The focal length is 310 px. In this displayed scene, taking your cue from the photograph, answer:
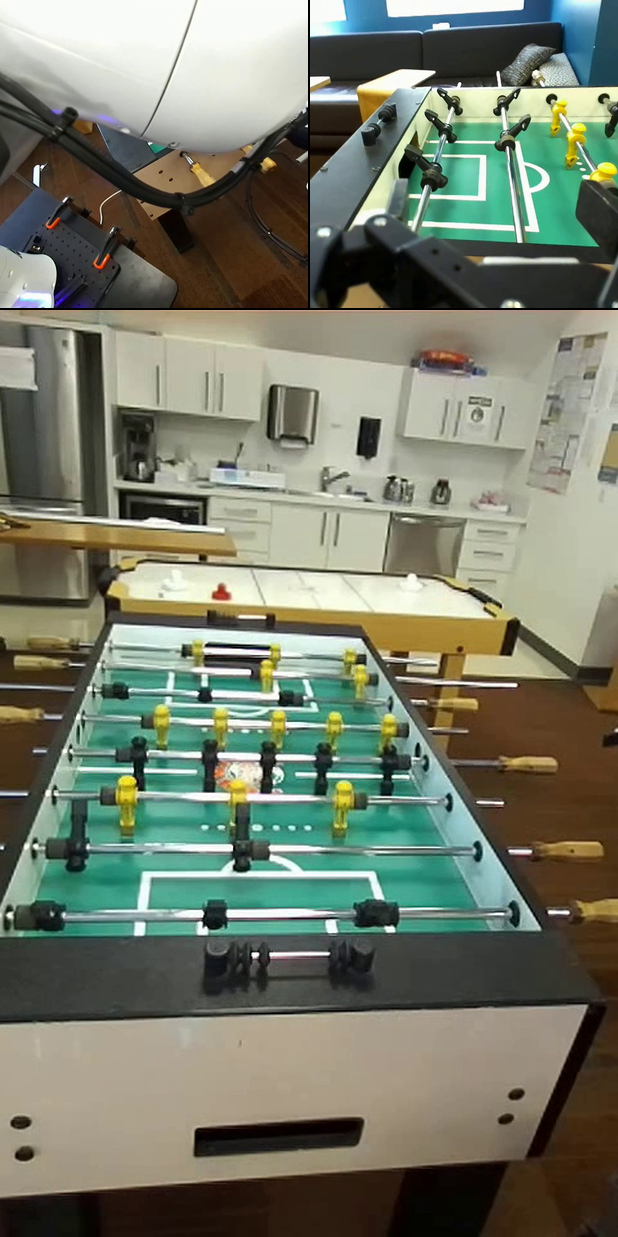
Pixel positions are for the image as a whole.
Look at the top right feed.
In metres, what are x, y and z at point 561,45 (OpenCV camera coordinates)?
(0.917, -1.025, 3.078)

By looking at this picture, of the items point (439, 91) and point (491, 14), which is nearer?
point (439, 91)

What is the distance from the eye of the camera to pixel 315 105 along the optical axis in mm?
2383

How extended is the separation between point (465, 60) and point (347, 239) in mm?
3070

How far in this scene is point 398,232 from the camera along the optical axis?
10.6 cm

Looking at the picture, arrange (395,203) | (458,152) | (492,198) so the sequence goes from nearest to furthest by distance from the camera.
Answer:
(395,203)
(492,198)
(458,152)

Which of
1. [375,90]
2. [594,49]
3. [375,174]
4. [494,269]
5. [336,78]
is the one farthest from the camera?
[336,78]

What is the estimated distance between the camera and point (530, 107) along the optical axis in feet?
3.457

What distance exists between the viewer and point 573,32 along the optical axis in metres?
2.667

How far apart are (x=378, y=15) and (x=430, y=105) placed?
3.197m

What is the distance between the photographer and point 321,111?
2.397 m

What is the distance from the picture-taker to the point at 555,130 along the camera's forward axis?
948mm

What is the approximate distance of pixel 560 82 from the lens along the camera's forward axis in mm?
2545

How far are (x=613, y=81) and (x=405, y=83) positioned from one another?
1425 mm

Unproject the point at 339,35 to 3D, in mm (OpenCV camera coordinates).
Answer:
(-1185, -1125, 2888)

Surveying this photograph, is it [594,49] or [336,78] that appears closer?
[594,49]

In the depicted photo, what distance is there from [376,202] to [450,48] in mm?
2700

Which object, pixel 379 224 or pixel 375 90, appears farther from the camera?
pixel 375 90

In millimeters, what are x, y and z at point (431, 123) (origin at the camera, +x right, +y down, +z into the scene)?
(-109, -99, 1024)

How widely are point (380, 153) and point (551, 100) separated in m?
0.642

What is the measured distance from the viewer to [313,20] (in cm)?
368.9

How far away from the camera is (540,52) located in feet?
9.313

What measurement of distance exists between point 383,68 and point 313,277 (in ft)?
10.203
